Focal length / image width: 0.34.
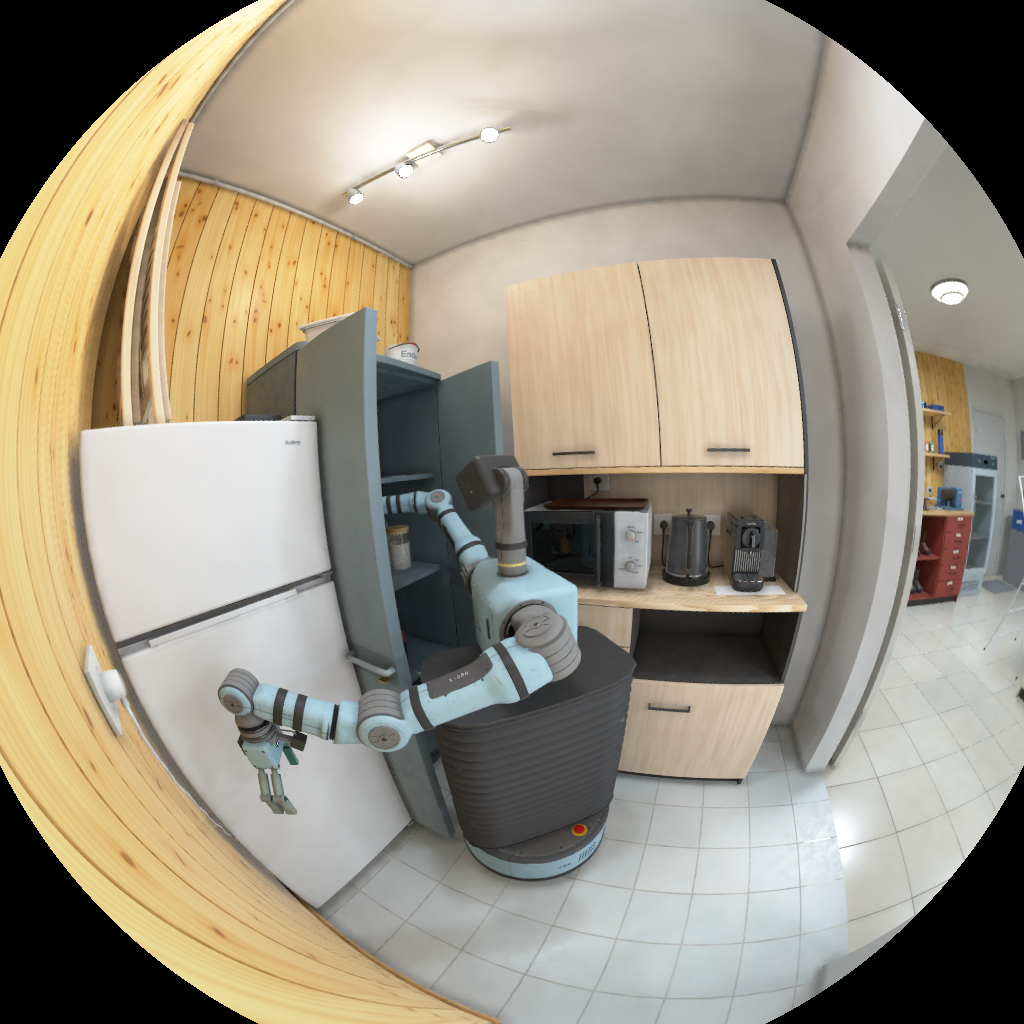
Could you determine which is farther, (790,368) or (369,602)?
(790,368)

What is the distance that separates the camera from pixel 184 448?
410mm

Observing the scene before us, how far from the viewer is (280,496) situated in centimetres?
61.4

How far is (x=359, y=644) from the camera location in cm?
75.5

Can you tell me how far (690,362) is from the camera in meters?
0.890

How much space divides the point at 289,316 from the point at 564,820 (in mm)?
2005

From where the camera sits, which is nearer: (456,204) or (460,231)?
(456,204)

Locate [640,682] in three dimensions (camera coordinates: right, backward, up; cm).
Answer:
(43.3, -100.8, -57.4)

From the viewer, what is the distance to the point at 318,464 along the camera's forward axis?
70.5 cm

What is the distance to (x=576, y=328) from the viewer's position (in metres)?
1.023

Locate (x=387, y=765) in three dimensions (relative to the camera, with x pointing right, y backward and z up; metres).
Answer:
(-0.396, -0.839, -0.807)

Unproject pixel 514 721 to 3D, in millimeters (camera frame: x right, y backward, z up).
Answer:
(5, -592, -412)

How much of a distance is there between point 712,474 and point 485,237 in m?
1.603

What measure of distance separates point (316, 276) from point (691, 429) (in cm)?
161.5

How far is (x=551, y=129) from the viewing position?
0.667 m

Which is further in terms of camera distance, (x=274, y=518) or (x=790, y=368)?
(x=790, y=368)

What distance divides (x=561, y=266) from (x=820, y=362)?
3.950 ft

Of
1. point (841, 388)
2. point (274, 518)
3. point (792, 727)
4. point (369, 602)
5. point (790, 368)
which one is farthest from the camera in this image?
point (792, 727)

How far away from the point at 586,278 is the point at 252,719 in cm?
143.1

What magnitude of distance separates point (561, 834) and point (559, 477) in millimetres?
1320

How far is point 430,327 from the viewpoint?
162.5 centimetres

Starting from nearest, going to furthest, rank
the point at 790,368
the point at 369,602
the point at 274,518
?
1. the point at 274,518
2. the point at 369,602
3. the point at 790,368

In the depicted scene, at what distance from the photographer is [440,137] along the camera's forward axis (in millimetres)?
682
